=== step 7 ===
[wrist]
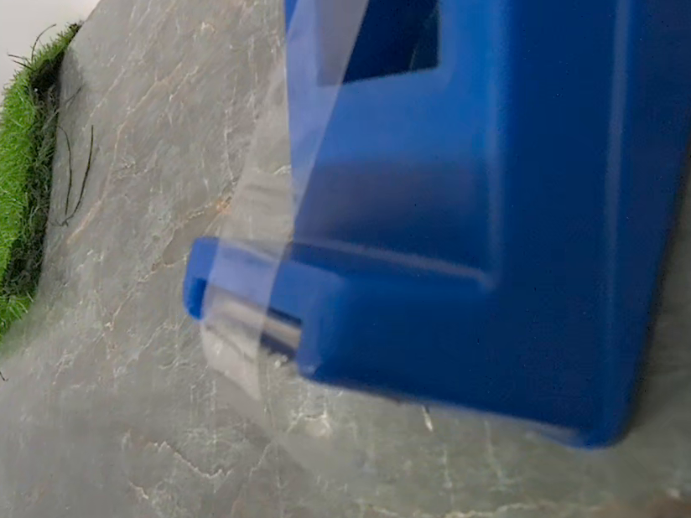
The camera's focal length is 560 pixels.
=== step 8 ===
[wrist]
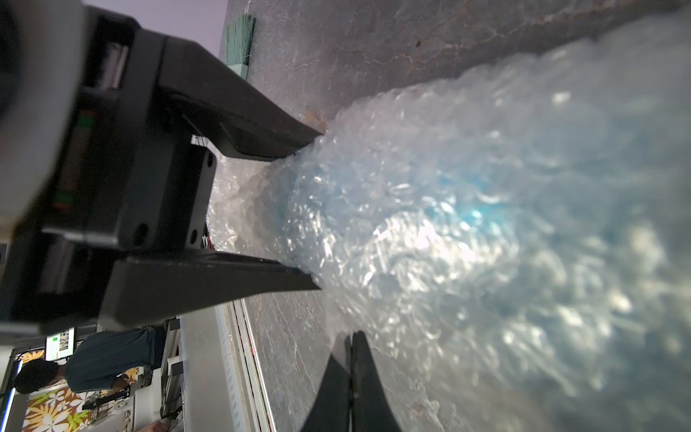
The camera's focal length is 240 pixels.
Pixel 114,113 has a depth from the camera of seven centimetres.
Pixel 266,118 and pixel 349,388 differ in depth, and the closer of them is pixel 349,388.
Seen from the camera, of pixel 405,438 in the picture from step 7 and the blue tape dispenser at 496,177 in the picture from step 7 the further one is pixel 405,438 in the picture from step 7.
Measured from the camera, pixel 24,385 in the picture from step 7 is forty-five centimetres away.
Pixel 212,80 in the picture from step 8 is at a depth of eight centimetres.
